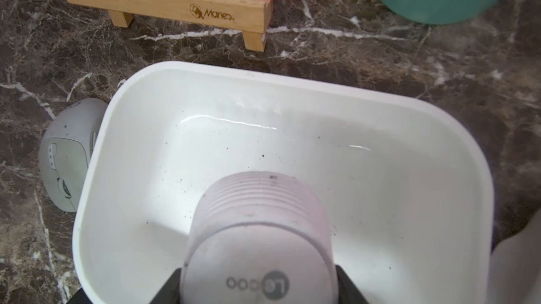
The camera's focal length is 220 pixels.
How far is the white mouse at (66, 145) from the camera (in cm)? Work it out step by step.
True span ~ 9.4 cm
Opposite edges: (51, 200), (80, 100)
Span in pixels = sqrt((80 - 51)**2 + (200 - 100)**2) = 104 px
Distance = focal length * true span / span in pixels = 220 * 9.4 / 104 = 19.9 cm
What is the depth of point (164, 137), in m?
0.212
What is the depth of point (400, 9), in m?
0.195
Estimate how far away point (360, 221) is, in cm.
18.3
